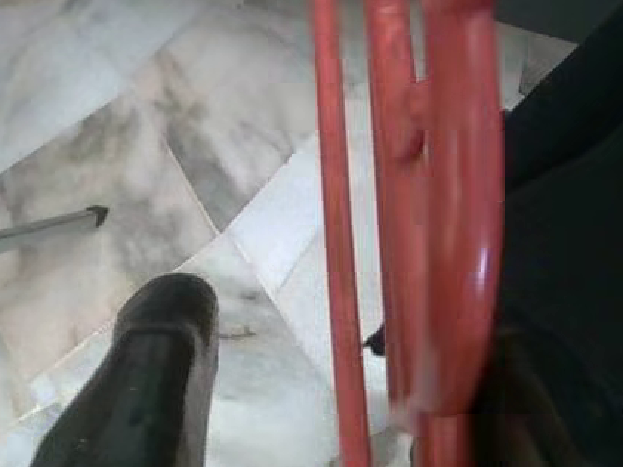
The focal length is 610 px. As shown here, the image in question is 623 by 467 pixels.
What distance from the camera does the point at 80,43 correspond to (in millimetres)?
1052

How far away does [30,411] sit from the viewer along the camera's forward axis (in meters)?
0.786

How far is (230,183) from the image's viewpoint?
95.5 cm

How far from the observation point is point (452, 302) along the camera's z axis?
64 mm

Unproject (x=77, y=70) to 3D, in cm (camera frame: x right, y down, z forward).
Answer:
(-40.6, -28.4, 102.7)

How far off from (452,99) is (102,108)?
102.5 cm

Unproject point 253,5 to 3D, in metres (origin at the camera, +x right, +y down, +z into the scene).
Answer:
(-0.108, -0.423, 1.119)

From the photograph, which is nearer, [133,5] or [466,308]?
[466,308]

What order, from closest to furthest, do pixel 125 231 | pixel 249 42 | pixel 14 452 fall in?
pixel 14 452, pixel 125 231, pixel 249 42

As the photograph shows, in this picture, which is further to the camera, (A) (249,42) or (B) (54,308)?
(A) (249,42)

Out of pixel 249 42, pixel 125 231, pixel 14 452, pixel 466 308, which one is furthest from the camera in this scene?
pixel 249 42

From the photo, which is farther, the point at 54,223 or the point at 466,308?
the point at 54,223

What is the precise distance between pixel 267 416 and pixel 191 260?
254 mm

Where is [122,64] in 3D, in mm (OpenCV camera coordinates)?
(-331, -296, 1041)

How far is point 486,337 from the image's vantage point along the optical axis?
2.60 inches

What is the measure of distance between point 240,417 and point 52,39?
74.2 centimetres

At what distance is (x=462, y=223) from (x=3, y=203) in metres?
0.981

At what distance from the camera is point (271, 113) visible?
102.0 cm

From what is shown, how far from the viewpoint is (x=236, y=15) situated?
1.105m

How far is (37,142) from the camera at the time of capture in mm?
959

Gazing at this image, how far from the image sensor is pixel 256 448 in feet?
2.589

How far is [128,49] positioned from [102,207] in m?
0.315

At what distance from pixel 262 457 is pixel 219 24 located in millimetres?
749
